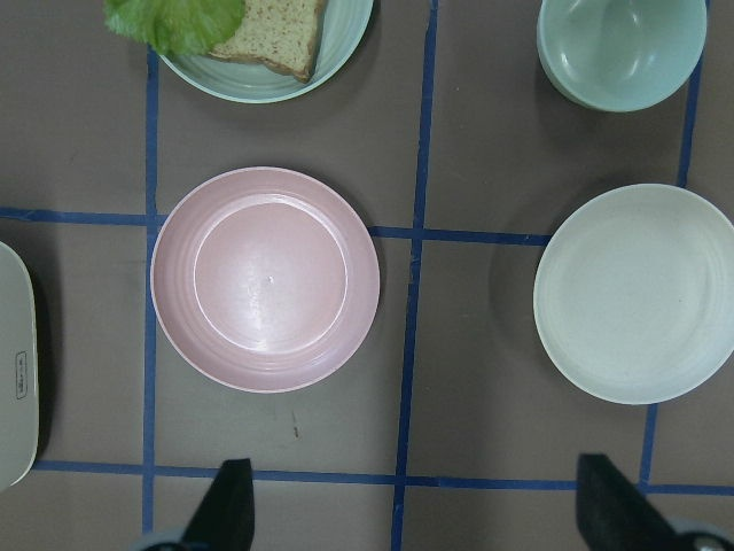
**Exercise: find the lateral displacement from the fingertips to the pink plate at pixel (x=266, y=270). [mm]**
It's 111 millimetres left.

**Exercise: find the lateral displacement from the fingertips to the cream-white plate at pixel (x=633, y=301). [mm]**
It's 233 millimetres right.

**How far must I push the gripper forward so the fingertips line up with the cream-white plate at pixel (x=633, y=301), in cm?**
Looks like 34.5 centimetres.

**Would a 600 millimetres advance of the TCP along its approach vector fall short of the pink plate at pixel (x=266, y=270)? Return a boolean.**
False

